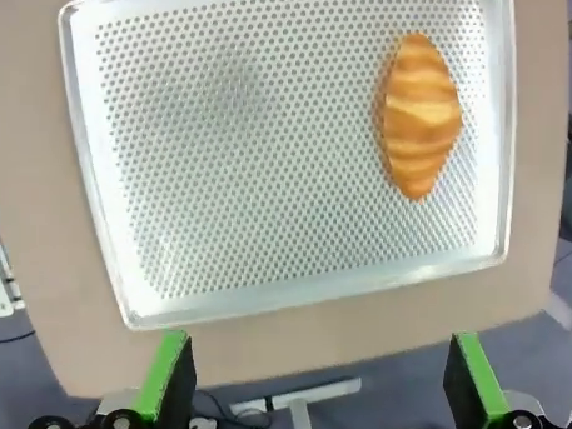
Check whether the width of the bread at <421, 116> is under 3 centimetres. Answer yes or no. no
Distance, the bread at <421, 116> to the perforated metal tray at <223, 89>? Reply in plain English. Just about 16.5 centimetres.
